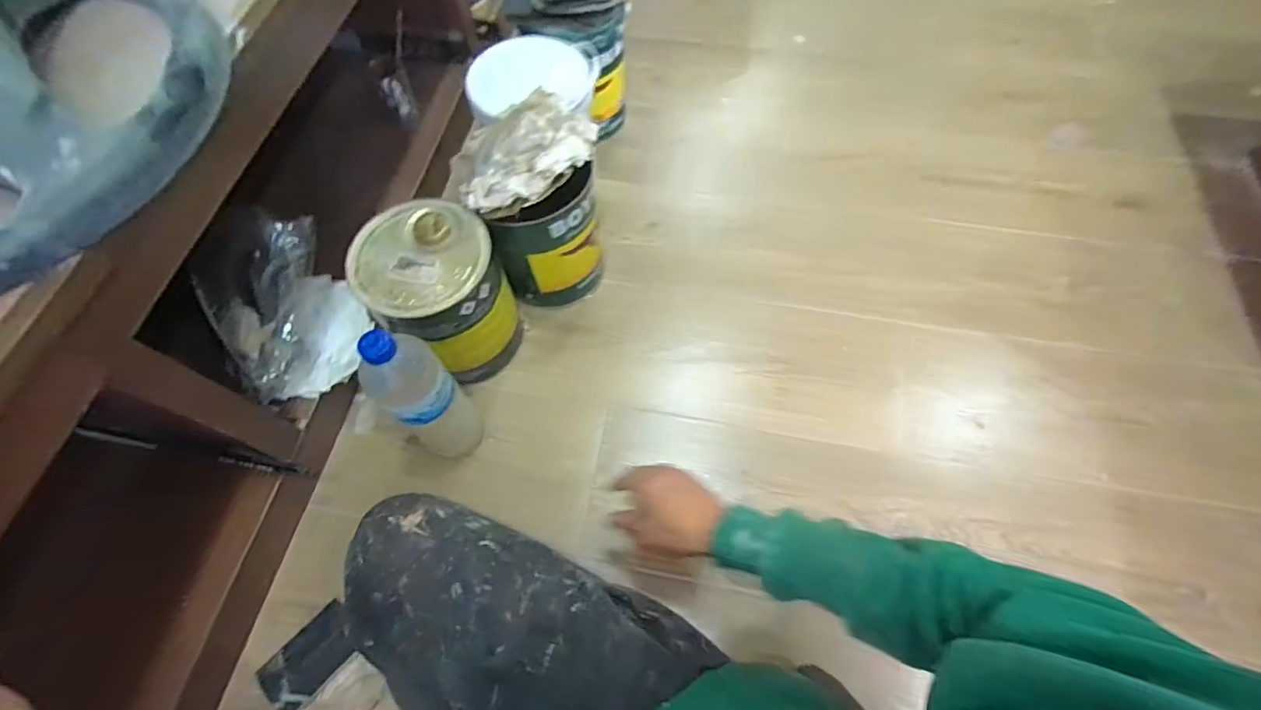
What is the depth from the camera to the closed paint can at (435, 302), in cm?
69.4
